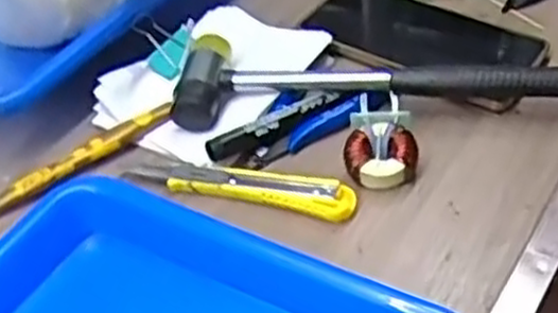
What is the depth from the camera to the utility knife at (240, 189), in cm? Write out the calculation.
Opposite edges: (129, 168), (356, 210)
True size parallel to the image plane ≈ 13.5 cm
Size in pixels = √((356 − 129)² + (210 − 168)²) = 231 px
Focal length ≈ 800 px
Distance = focal length × true size / size in pixels = 800 × 13.5 / 231 = 46.8 cm
